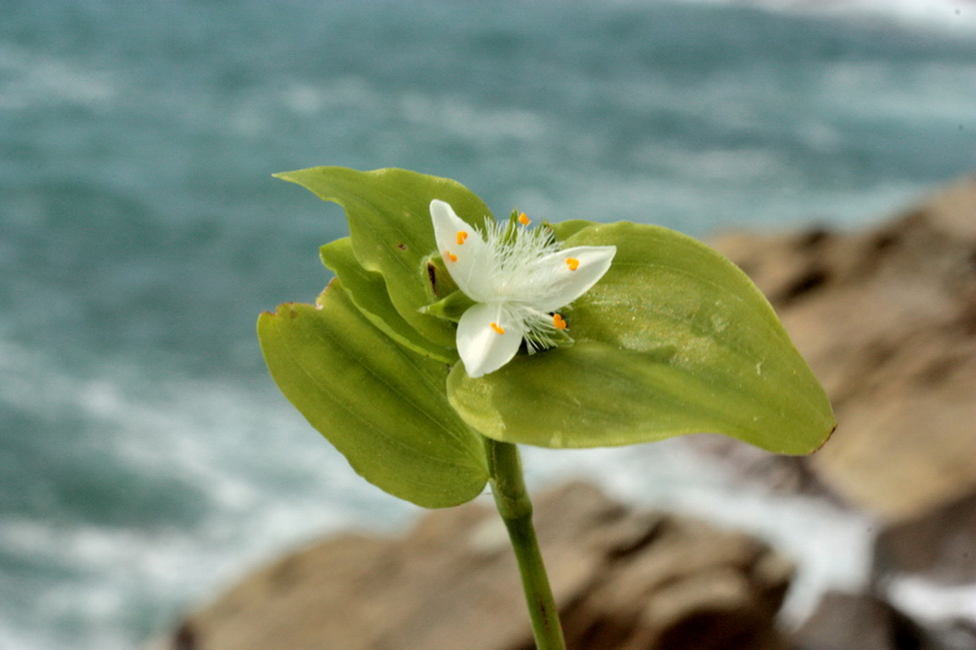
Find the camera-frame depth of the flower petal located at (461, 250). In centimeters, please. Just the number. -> 14.7
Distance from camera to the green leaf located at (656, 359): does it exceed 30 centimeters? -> Nope
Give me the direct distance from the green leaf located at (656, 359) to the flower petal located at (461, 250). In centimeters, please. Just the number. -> 2.2
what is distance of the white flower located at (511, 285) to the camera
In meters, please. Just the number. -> 0.148
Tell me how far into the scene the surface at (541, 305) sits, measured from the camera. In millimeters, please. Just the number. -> 148
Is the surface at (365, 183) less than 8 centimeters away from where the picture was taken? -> Nope
